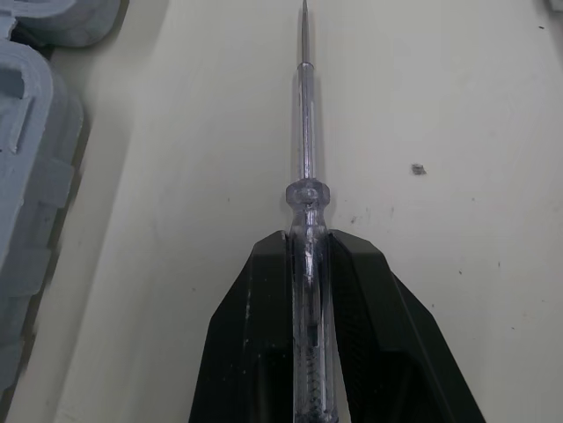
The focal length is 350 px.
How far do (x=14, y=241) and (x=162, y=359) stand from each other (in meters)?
0.049

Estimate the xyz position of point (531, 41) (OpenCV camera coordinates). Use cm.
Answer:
(8.2, -5.6, 11.1)

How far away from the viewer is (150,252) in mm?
102

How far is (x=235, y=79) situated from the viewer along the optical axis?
11.0 centimetres

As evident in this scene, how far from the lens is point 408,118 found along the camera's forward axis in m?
0.107

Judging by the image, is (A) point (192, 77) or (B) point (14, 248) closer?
(B) point (14, 248)

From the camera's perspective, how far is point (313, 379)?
3.45 inches

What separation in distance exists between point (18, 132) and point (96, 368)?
6.7cm

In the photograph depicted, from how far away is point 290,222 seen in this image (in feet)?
0.339

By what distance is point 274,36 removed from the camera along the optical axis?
0.113 m

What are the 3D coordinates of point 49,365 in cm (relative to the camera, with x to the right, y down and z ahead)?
(-6.6, 4.3, 9.7)

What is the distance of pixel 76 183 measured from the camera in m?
0.107

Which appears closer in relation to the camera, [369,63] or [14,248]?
[14,248]

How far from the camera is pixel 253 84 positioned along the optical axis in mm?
110

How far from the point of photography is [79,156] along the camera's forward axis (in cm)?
10.8

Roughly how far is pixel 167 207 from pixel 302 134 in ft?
0.154

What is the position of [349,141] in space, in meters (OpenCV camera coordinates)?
(0.021, -0.022, 0.106)

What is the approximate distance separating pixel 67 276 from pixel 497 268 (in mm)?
126

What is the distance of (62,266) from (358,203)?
90 millimetres

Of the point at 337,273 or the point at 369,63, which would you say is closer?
the point at 337,273
